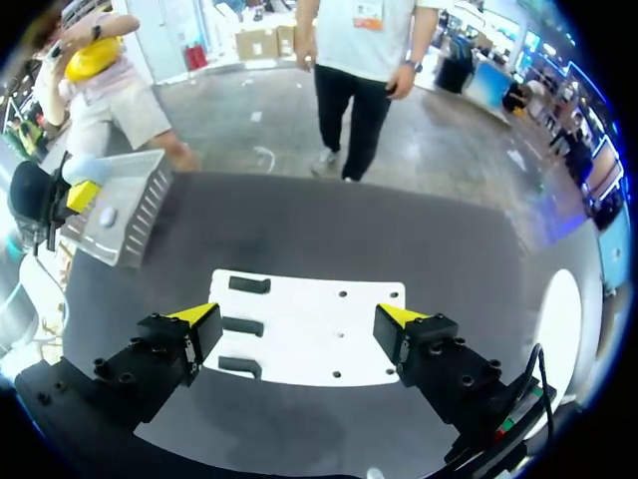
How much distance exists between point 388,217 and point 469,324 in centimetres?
25.1

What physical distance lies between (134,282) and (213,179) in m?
0.26

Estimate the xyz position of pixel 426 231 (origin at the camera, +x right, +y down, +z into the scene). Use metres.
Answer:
(0.213, -0.004, 0.335)

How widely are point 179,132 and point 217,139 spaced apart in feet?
1.62

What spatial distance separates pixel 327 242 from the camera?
327mm

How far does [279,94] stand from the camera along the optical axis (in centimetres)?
166.0

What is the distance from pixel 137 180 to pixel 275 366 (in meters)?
0.51

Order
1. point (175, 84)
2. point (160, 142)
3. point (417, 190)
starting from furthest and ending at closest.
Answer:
point (175, 84) > point (417, 190) > point (160, 142)

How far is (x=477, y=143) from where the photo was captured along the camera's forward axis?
139.5cm

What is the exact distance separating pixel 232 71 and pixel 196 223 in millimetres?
2766

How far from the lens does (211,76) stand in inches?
78.51

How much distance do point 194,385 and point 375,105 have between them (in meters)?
0.97

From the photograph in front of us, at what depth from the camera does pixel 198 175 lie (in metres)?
0.38

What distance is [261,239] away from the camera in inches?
12.95

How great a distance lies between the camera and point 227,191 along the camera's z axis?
0.37 m

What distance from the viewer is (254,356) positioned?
255mm

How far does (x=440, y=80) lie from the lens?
166.3 cm

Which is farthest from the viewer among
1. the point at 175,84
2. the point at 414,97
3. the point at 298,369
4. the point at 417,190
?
the point at 175,84

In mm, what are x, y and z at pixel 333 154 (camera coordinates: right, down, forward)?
(163, -481, 1222)

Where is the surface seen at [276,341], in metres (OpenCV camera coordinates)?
(-0.042, 0.151, 0.264)

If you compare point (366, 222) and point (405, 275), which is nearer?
point (405, 275)

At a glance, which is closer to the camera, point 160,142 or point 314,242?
point 314,242

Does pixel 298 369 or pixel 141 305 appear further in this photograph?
pixel 141 305
